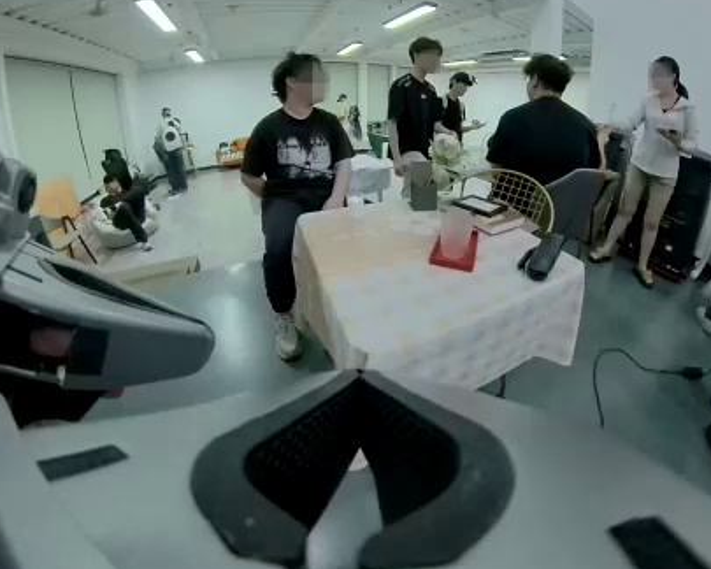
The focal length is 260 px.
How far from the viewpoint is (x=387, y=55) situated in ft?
13.011

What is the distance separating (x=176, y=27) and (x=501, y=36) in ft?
17.586

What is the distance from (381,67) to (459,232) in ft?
17.961

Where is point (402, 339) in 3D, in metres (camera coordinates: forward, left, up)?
(0.412, -0.073, -0.087)

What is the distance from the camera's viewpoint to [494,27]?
2.882 metres

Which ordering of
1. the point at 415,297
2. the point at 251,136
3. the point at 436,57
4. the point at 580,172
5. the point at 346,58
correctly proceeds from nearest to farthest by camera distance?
the point at 415,297 < the point at 580,172 < the point at 251,136 < the point at 436,57 < the point at 346,58

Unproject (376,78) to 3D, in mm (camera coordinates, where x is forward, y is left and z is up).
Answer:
(4206, -395, 4021)

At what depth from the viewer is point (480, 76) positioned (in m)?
4.171

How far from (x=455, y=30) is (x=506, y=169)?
4617mm

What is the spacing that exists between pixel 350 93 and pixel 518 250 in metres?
5.242

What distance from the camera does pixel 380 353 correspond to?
39.5 centimetres

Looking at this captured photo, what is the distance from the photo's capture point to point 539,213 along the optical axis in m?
0.954

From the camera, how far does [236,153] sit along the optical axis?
179.60 inches

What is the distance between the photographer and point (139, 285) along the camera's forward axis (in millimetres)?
1772

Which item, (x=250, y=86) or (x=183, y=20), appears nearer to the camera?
(x=183, y=20)

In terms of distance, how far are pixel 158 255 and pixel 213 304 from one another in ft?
4.512

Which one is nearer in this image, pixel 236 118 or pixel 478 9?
pixel 478 9

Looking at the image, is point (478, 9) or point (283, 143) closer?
point (283, 143)

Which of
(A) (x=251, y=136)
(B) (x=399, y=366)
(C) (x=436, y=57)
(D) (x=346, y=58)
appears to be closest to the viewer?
(B) (x=399, y=366)

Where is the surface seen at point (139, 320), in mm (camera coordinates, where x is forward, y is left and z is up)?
(89, 84, -17)

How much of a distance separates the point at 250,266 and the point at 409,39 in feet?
16.050

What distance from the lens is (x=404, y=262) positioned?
0.595 m

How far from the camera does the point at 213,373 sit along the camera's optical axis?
3.731ft
